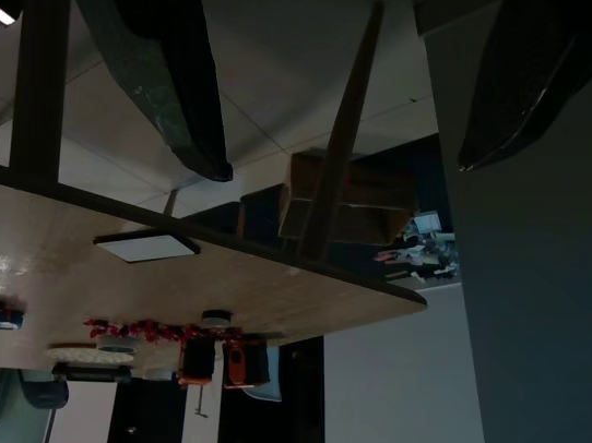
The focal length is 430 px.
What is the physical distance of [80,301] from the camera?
0.588 meters

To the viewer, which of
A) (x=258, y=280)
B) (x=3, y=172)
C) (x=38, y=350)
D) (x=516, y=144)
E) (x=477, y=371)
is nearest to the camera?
(x=516, y=144)

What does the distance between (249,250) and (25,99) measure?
275mm

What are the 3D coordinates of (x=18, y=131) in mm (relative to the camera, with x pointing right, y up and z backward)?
(-276, 89, -441)

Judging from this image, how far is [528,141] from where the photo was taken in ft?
0.281

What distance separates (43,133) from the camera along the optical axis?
0.449 meters

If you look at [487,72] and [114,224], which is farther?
[114,224]

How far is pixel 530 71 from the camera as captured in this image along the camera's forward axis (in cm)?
7.6

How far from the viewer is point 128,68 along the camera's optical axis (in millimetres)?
70

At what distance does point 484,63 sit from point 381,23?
1.081 m

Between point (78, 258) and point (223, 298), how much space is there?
0.651 ft

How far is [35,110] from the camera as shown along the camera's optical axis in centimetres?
45.2

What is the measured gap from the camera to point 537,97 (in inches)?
2.99

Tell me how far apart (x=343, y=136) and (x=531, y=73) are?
0.747 metres

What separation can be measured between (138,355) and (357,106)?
73.2 cm

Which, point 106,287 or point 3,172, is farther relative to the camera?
point 106,287

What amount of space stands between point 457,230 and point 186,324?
1.606 ft

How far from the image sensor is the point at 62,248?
41.5cm

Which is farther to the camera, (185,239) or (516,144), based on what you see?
(185,239)

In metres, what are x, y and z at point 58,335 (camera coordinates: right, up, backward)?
(-0.433, -0.208, -0.799)

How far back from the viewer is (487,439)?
1.973 ft

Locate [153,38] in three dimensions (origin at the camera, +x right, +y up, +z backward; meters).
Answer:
(-0.021, 0.027, -0.066)

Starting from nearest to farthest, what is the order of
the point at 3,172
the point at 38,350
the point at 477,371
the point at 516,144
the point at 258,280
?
1. the point at 516,144
2. the point at 3,172
3. the point at 258,280
4. the point at 477,371
5. the point at 38,350
